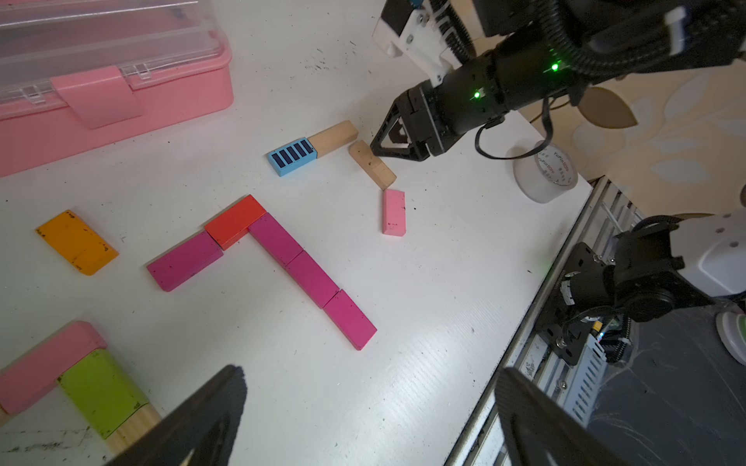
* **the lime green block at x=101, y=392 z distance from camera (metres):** 0.209
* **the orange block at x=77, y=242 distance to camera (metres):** 0.240
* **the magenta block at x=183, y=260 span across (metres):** 0.033
